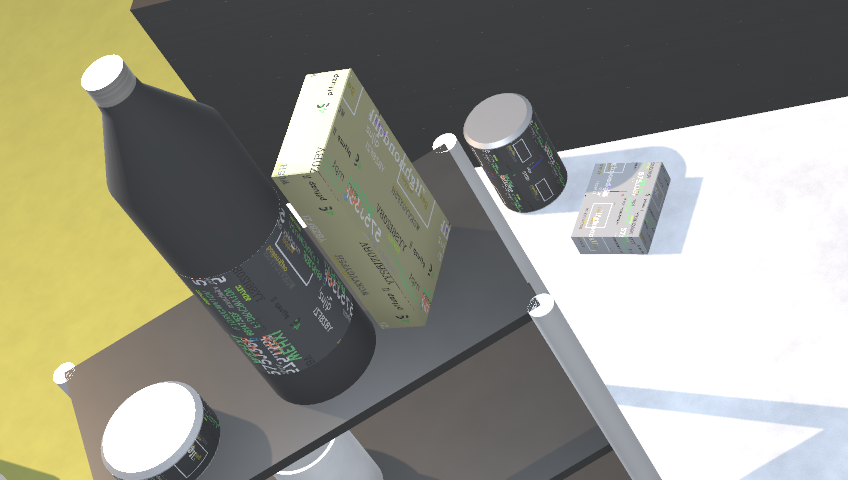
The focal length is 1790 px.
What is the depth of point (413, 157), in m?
2.06
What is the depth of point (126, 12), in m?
4.08
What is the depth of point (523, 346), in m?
1.49
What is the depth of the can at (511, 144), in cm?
183.4
